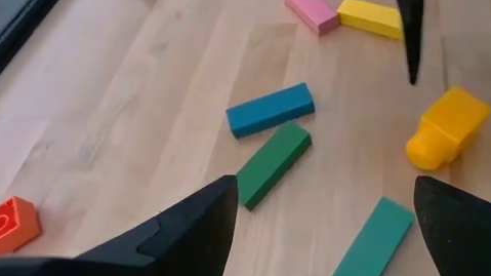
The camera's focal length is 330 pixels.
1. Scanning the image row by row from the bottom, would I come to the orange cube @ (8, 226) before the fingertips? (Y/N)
Y
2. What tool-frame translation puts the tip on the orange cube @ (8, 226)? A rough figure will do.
left: 23 centimetres, down: 10 centimetres, forward: 12 centimetres
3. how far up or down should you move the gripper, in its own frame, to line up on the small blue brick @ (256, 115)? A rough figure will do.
down: 2 centimetres
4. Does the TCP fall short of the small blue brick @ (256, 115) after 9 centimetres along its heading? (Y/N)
Y
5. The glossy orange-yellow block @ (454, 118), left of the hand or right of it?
right
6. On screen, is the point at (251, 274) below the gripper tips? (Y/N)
Y
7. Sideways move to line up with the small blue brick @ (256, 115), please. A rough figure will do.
left: 4 centimetres
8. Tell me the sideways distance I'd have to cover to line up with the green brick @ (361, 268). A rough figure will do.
right: 3 centimetres
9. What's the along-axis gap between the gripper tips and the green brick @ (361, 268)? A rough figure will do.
7 centimetres
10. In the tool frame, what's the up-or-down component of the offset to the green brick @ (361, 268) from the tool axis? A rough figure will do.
down: 9 centimetres
